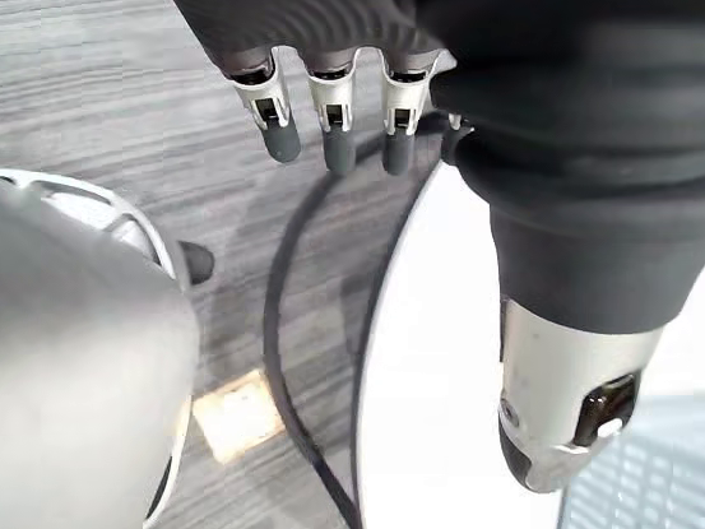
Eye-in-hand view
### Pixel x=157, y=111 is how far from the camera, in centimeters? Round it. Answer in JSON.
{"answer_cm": 54}

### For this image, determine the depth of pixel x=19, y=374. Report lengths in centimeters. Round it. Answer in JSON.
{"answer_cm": 14}

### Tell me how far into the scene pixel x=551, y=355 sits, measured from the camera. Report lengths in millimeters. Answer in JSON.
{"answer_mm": 68}

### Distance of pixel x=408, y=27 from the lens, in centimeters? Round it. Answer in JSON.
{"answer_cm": 8}

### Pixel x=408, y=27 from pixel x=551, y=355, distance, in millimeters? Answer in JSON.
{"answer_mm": 73}

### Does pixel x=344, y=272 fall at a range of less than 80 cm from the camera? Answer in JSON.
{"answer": true}

